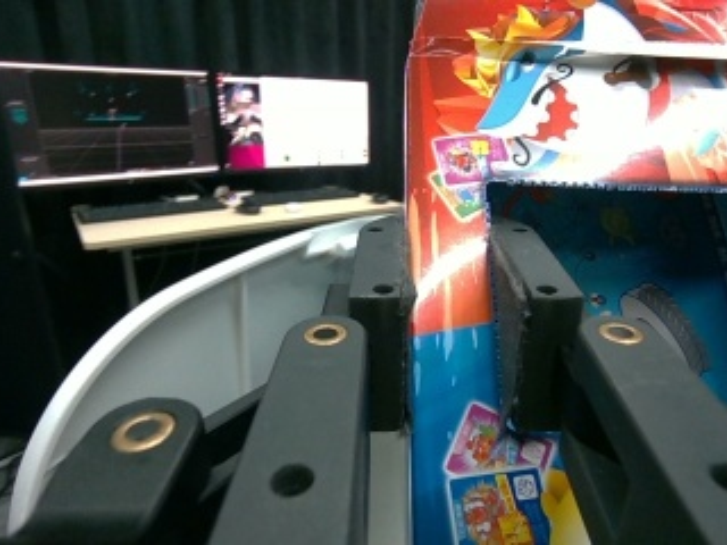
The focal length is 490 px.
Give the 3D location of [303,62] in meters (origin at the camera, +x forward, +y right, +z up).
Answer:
(2.038, -0.240, 0.857)

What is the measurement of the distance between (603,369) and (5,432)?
190.2 cm

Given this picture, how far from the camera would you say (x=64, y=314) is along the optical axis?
1794 mm

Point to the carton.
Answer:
(655, 228)

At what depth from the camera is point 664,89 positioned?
4.81 inches

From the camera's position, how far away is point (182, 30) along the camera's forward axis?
1.809 meters

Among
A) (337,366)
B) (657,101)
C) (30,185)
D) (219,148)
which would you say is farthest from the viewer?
(219,148)

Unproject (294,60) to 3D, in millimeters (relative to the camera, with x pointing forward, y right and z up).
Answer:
(2017, -274, 856)

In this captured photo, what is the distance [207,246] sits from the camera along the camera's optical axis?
203.2 cm

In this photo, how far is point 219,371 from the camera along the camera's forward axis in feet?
0.395

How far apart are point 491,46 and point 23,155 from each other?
1.701 meters

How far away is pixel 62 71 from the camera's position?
1511 millimetres

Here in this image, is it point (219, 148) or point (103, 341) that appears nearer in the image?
point (103, 341)

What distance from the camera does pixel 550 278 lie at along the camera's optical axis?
8.2 centimetres

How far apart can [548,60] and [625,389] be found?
3.79 inches

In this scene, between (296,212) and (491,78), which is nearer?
(491,78)

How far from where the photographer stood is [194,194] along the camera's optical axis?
1.818m
